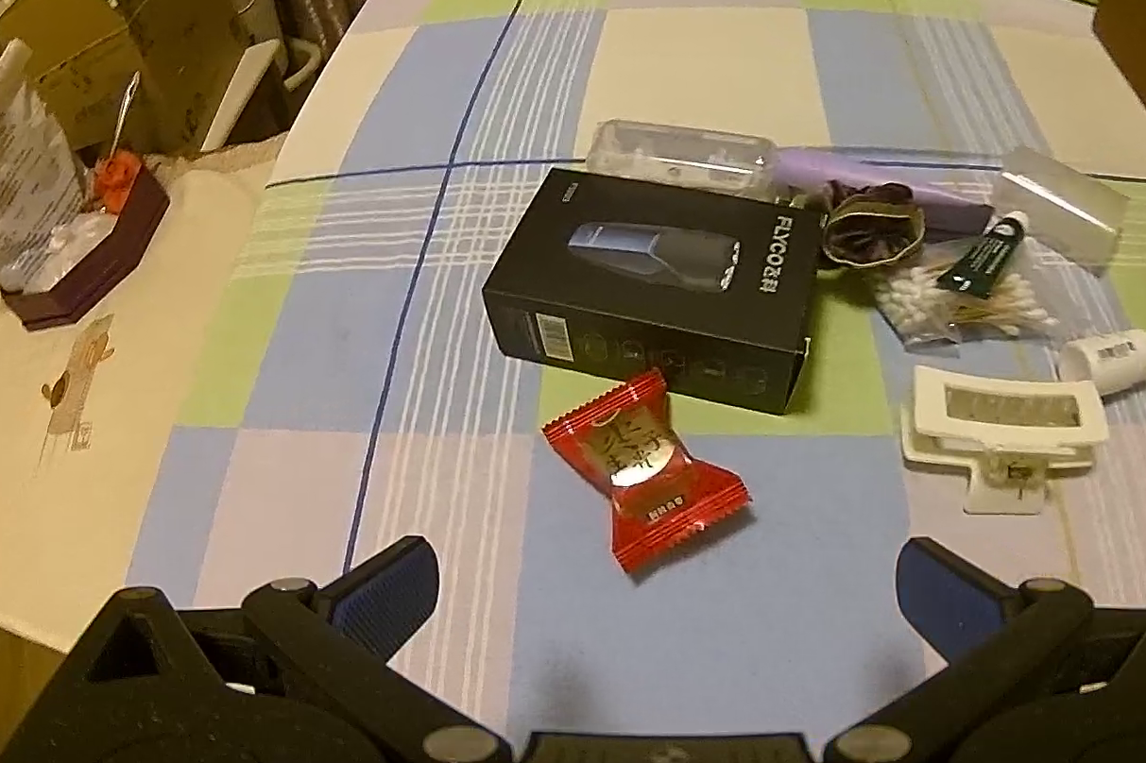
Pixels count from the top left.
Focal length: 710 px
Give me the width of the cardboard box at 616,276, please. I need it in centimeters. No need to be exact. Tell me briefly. Maybe 8 cm.
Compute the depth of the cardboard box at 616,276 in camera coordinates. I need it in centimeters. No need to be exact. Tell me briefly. The camera is 28 cm from the cardboard box at 616,276.
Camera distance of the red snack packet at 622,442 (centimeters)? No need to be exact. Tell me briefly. Its depth is about 25 cm.
